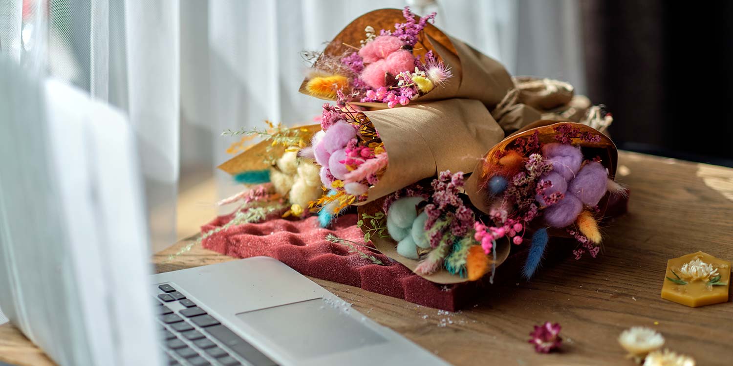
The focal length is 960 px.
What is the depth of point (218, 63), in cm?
108.6
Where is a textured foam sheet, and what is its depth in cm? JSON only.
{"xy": [351, 266], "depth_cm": 72.1}
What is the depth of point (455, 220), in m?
0.67
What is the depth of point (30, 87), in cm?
56.4
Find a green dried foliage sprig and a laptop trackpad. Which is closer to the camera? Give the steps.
Green dried foliage sprig: pixel (238, 219), depth ≈ 82.6 cm
Laptop trackpad: pixel (312, 328), depth ≈ 63.9 cm
Compare the depths: 63.9 < 82.6
Closer to the camera: laptop trackpad
